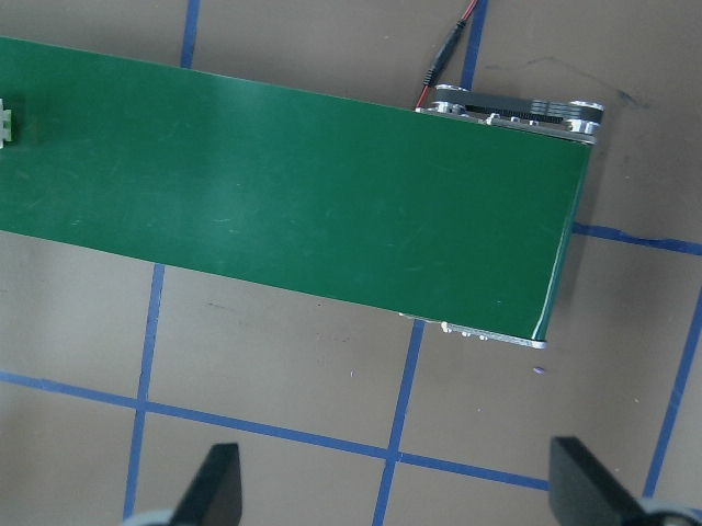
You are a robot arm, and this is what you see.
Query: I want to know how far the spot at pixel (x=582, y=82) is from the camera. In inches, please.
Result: Roughly 16.7 in
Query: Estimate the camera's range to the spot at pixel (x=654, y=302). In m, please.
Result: Roughly 0.444 m
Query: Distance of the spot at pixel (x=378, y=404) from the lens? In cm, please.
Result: Roughly 47.2 cm
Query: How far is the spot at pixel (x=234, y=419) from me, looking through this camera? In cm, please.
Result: Roughly 48.3 cm
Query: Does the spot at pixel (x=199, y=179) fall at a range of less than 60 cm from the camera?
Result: Yes
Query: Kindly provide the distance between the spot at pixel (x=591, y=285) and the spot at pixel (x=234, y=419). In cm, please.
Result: Roughly 35.0 cm
